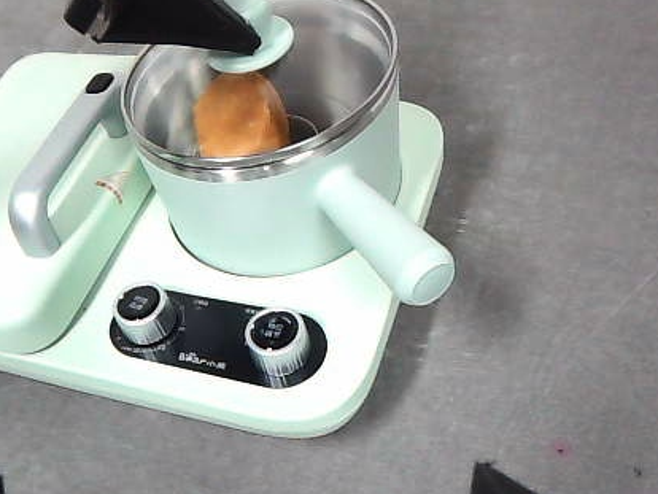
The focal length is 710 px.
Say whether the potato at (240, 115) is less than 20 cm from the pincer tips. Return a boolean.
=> false
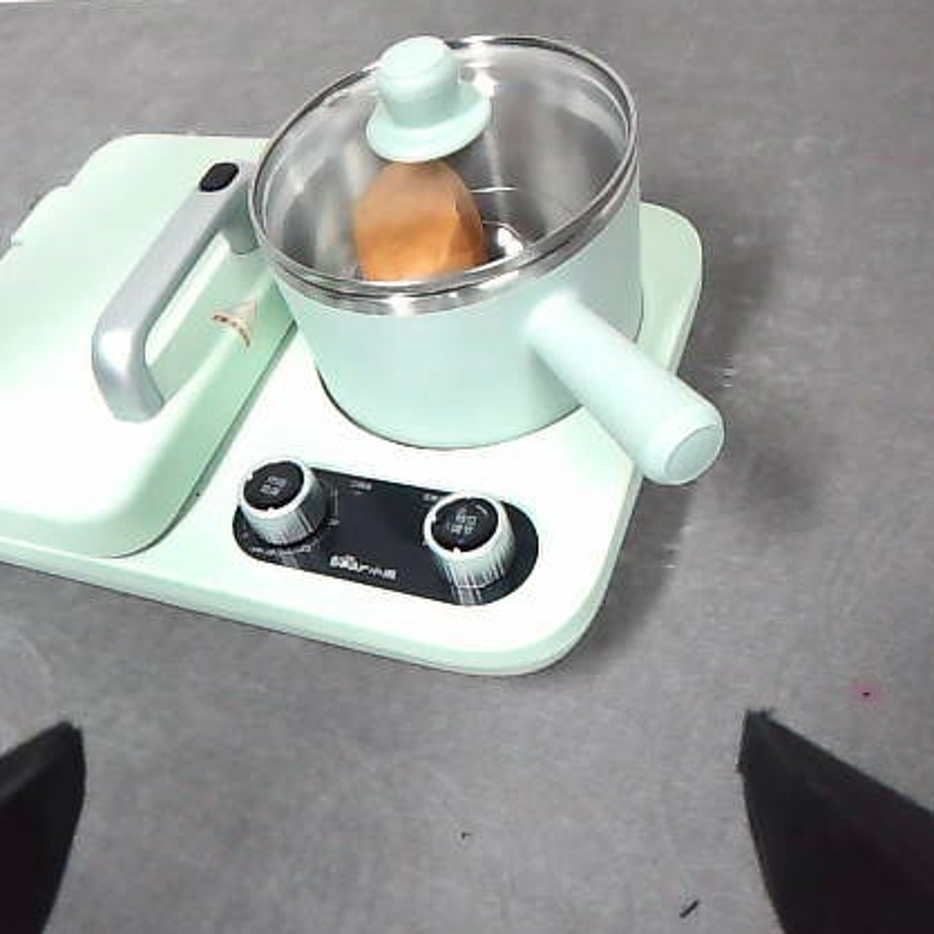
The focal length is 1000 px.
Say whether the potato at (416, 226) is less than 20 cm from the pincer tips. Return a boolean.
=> false
